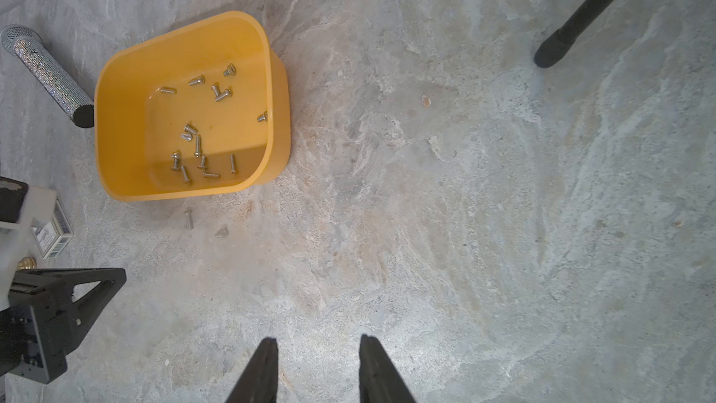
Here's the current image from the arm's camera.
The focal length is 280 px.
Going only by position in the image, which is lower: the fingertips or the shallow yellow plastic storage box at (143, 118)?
The fingertips.
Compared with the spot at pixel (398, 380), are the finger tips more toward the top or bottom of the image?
Top.
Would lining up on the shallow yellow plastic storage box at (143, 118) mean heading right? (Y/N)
N.
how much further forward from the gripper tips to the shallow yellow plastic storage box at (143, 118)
33.8 centimetres.
